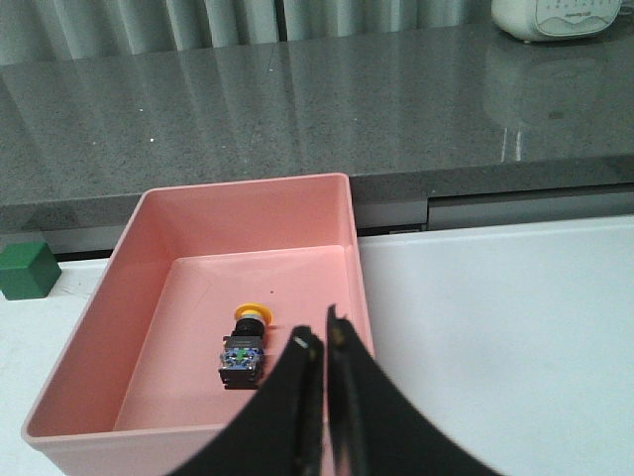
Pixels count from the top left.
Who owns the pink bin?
Can't tell from the photo
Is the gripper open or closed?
It looks closed
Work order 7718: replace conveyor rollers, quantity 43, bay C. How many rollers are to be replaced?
The work order calls for 43 rollers.
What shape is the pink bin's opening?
The pink bin's opening is roughly rectangular.
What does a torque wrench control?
How tightly a fastener is turned
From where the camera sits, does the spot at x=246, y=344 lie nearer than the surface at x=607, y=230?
yep
